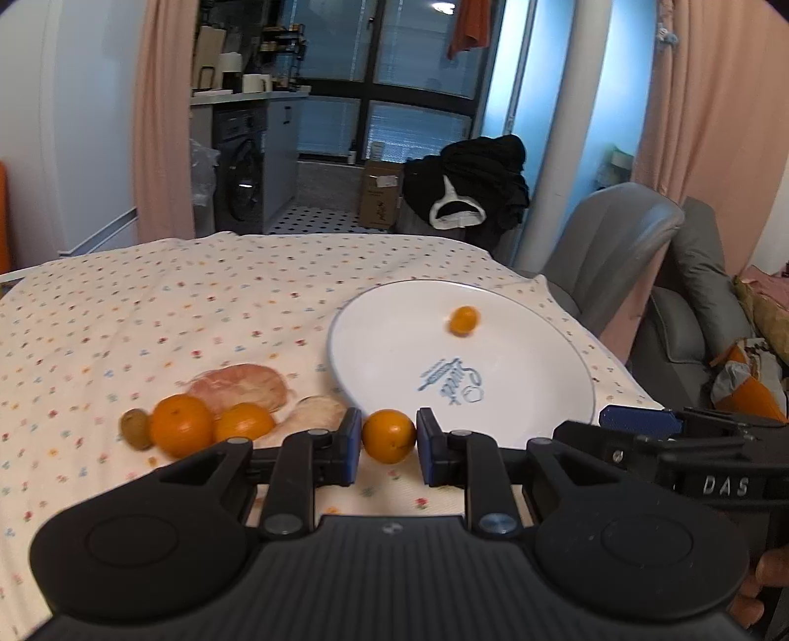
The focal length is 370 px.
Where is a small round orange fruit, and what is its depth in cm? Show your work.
Pixel: (388, 437)
Endpoints: (388, 409), (388, 464)
Apparent size = 464 - 409 = 55 px
Real size: about 2.2 cm
Depth = focal length * real size / apparent size = 370 * 2.2 / 55 = 14.8 cm
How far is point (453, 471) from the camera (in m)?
0.100
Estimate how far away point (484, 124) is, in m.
2.107
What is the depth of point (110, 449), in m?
0.179
